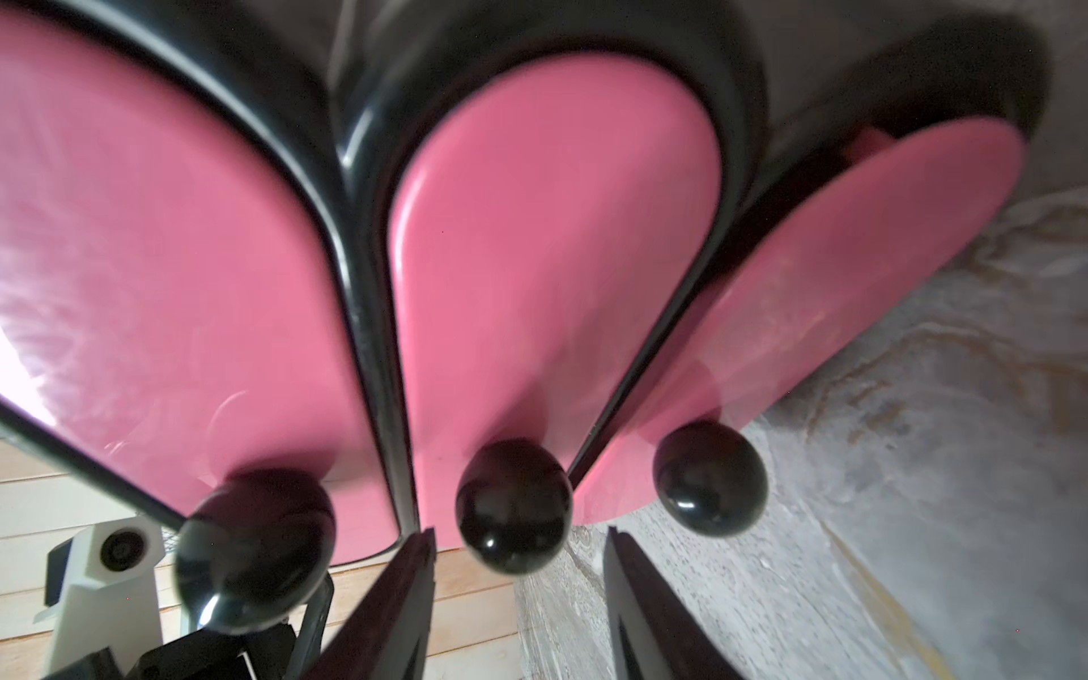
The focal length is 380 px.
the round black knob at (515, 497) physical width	2.9 cm
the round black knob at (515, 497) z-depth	8.7 cm
